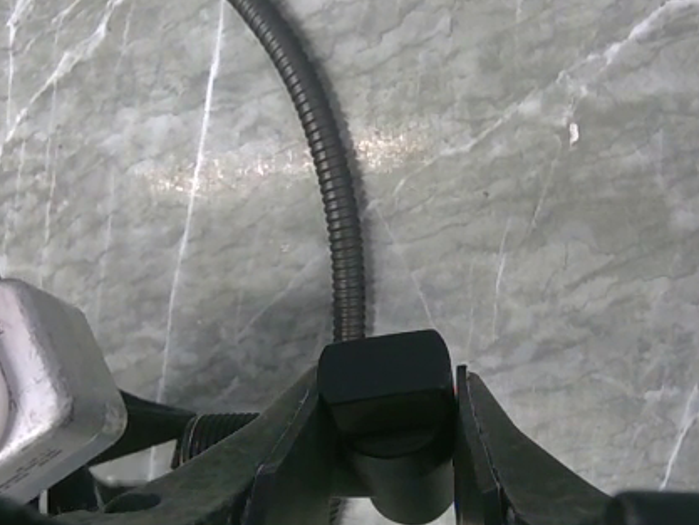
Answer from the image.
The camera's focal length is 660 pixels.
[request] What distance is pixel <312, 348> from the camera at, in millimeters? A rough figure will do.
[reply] ~295mm
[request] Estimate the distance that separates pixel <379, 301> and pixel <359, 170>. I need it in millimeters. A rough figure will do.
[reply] ~55mm
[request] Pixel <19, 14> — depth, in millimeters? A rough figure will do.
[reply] ~327mm
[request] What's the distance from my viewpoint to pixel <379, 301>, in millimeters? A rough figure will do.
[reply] ~281mm
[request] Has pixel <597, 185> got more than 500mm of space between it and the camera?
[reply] Nope
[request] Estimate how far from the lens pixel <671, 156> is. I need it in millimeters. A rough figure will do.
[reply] ~235mm
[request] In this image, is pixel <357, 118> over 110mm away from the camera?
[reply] Yep
